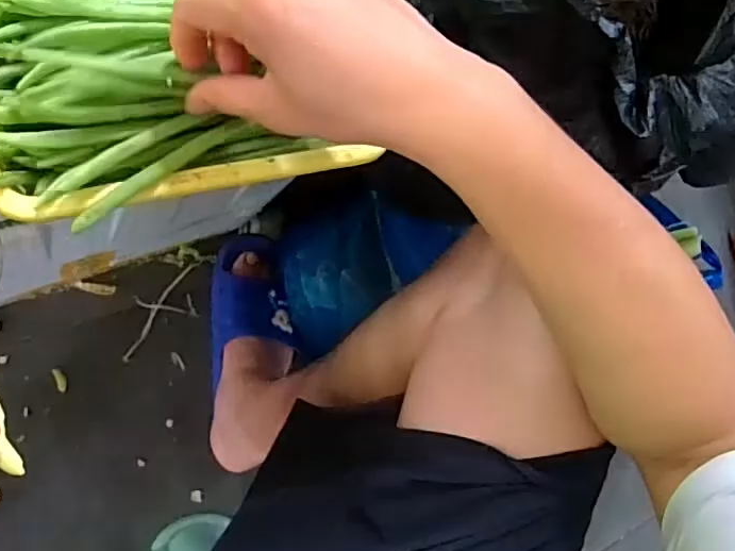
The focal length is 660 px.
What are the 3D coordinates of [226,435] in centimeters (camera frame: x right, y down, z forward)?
(-15.7, 18.0, 71.0)

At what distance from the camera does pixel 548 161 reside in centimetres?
28.6

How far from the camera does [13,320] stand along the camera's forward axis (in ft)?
2.290

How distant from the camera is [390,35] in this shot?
273 millimetres

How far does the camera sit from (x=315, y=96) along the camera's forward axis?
11.07 inches

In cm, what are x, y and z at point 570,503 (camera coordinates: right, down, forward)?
(14.3, 14.4, 40.7)

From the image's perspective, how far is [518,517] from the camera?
0.390m

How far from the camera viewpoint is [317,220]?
0.788m

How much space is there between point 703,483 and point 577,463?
0.344 ft

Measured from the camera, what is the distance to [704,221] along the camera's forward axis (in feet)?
4.282

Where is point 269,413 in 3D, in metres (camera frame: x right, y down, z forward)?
(-0.102, 0.144, 0.669)

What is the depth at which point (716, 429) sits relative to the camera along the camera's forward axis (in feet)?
1.049

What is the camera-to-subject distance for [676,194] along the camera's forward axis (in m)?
1.240
